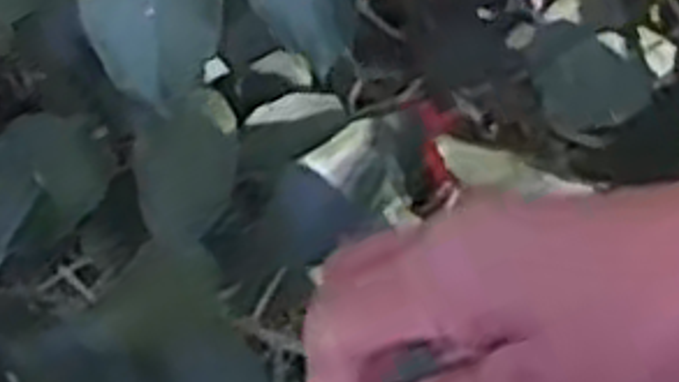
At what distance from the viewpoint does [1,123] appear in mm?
668

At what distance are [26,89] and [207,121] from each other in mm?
91

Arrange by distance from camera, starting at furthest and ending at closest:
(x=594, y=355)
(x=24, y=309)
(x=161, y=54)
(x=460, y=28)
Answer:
(x=460, y=28) > (x=24, y=309) > (x=161, y=54) > (x=594, y=355)

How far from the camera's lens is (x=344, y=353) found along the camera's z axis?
0.426 metres

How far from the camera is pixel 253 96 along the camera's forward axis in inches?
32.09

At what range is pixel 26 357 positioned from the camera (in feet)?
2.239

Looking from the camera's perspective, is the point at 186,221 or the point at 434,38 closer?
the point at 186,221

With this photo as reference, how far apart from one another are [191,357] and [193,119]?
0.375 feet

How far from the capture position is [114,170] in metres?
0.694

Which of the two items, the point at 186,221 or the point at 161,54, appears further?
the point at 186,221

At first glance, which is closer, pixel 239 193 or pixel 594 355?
pixel 594 355

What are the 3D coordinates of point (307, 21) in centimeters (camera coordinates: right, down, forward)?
(-1.3, -7.0, 61.5)

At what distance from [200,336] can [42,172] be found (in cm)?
11.0

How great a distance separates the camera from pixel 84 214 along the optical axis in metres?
0.690

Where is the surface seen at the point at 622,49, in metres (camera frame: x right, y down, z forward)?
(0.132, -0.066, 0.703)

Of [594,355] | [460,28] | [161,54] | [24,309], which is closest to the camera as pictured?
[594,355]

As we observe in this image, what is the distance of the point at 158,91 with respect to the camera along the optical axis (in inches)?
22.80

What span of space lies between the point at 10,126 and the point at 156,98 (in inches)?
4.68

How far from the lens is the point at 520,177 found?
87.8 centimetres

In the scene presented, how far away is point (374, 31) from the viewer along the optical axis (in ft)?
2.701

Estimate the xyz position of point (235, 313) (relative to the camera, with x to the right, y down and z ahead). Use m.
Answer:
(-0.050, 0.059, 0.716)

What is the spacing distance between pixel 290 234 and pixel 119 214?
0.291 feet

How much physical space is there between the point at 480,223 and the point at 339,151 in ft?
1.070
